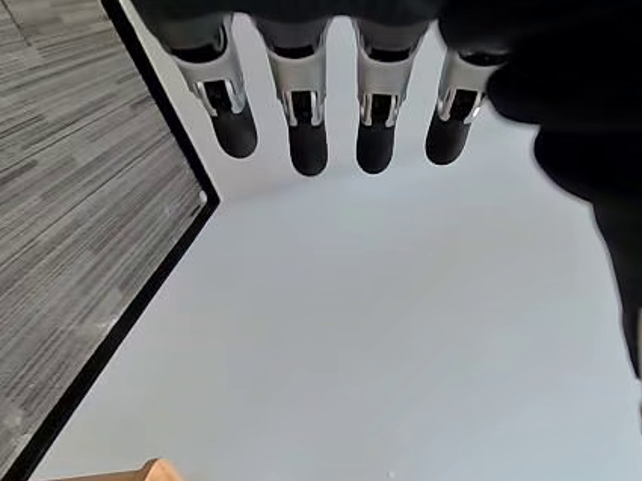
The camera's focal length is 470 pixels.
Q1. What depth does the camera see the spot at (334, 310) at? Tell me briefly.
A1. Roughly 79.5 cm from the viewpoint.

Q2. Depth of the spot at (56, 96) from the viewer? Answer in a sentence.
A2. That's 115.0 cm.

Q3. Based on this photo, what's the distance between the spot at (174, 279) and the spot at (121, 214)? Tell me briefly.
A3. Approximately 24.7 cm.

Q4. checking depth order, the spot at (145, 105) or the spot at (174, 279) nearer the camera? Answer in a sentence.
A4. It looks like the spot at (174, 279) is nearer.

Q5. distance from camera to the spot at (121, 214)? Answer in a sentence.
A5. It's roughly 118.9 cm from the lens.

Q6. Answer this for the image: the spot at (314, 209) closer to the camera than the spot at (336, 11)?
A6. no

